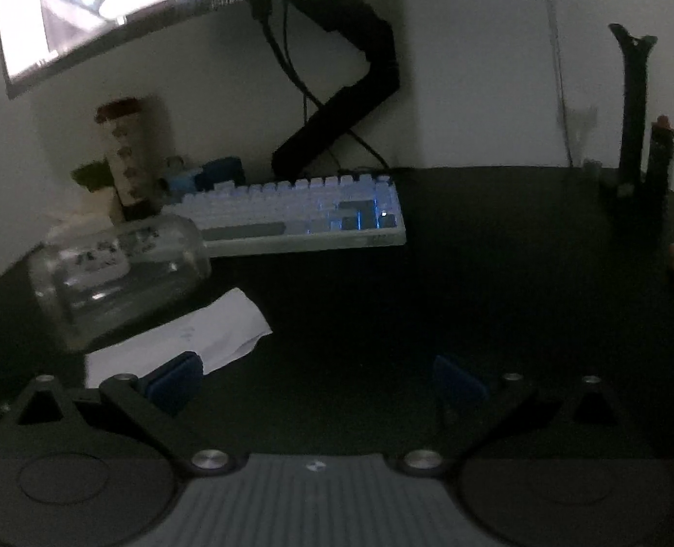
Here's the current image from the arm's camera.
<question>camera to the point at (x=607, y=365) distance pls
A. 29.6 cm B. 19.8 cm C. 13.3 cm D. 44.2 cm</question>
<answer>B. 19.8 cm</answer>
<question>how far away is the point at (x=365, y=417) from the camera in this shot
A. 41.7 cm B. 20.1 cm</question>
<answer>B. 20.1 cm</answer>
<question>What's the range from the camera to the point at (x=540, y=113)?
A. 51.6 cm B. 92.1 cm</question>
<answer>A. 51.6 cm</answer>
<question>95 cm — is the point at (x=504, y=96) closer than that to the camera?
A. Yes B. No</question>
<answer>A. Yes</answer>
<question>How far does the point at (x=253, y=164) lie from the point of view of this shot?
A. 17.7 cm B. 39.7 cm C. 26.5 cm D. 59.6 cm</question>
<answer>D. 59.6 cm</answer>
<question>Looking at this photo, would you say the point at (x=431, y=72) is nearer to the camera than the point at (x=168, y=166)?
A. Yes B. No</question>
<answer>A. Yes</answer>
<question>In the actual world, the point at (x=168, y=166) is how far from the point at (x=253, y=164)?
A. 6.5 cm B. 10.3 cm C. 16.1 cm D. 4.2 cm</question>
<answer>C. 16.1 cm</answer>
